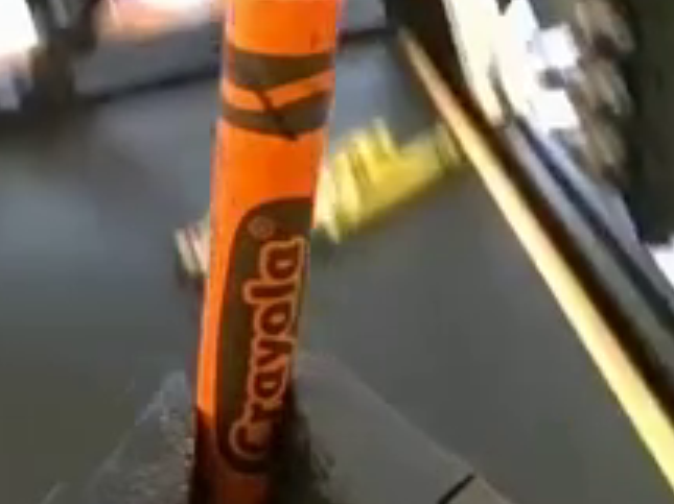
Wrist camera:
Distance of the point at (x=462, y=36) from the lens? roughly 0.52 m
Estimate how far from the lens the orange crayon near (x=258, y=248) is. roughly 0.08 m
Camera distance of the point at (x=61, y=136)? roughly 0.56 m
